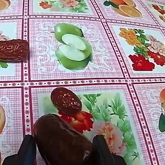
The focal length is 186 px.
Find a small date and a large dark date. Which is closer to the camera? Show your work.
Small date: at (66, 100), depth: about 17.8 cm
Large dark date: at (62, 149), depth: about 10.1 cm
Depths: 10.1 < 17.8
Closer: large dark date
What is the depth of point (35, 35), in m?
0.241
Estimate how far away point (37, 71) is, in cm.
21.0
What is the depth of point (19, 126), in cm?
17.1
